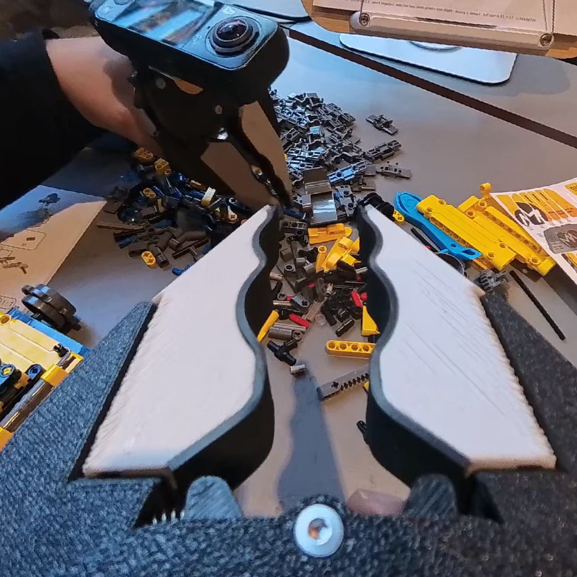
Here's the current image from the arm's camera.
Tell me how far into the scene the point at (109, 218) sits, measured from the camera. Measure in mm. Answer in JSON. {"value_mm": 385}
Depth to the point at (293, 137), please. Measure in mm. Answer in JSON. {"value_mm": 423}
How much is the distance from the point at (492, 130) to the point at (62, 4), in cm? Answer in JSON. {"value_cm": 47.2}
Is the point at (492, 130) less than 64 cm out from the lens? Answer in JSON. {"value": true}
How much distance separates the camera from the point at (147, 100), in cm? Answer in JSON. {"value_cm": 26.1}
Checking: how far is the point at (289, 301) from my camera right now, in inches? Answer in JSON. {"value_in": 12.9}
